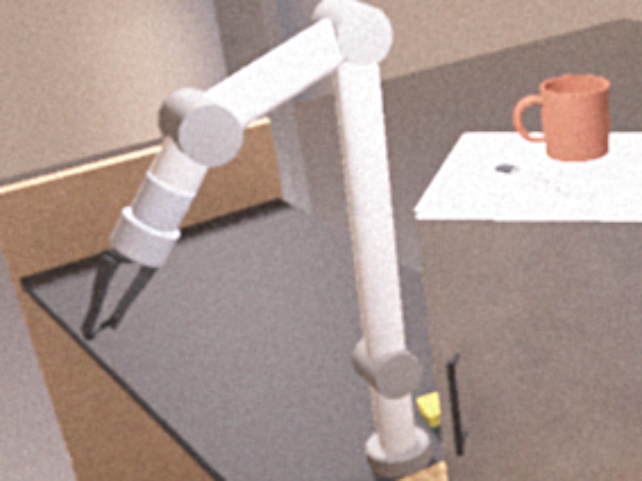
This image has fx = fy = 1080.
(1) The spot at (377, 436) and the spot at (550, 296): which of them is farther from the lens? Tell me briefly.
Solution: The spot at (377, 436) lies farther out.
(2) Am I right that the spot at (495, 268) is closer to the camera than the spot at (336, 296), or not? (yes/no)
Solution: yes
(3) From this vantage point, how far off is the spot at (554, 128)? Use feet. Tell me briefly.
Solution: 4.3 feet, roughly.
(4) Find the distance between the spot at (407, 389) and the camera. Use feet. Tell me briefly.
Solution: I'd say 5.0 feet.
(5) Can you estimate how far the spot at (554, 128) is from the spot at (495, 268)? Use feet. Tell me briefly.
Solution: Close to 0.7 feet.
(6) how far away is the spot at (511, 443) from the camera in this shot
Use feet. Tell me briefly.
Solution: The spot at (511, 443) sits about 4.3 feet away.
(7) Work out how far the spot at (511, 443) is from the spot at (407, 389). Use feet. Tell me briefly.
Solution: The distance is about 0.8 feet.
